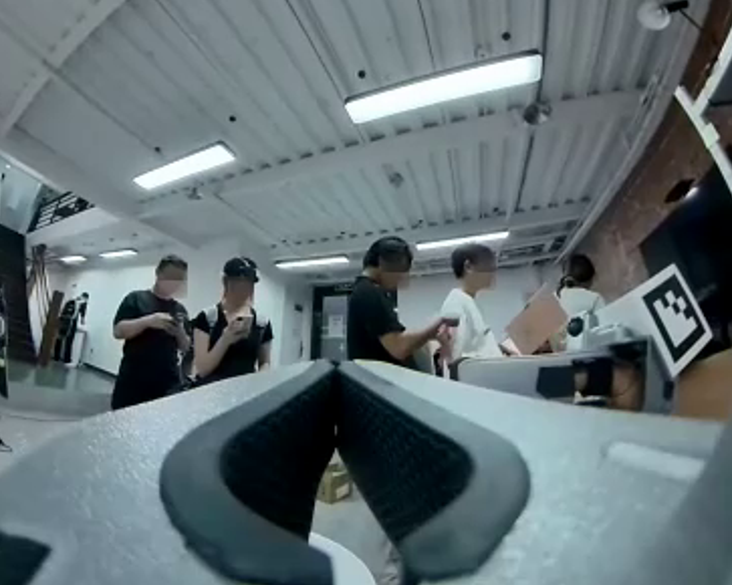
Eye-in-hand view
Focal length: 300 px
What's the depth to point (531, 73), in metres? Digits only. 1.400
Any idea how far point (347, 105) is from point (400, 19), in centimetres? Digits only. 66.7
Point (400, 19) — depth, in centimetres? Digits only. 139.8
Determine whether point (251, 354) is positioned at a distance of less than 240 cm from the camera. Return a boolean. True
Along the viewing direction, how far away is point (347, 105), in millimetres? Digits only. 1657
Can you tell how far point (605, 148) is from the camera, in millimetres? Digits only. 2695
